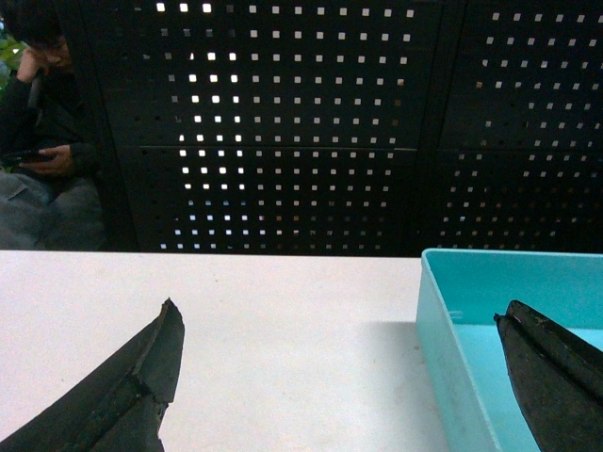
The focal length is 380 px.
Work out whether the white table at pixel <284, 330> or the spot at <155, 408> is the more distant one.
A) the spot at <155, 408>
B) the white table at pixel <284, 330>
B
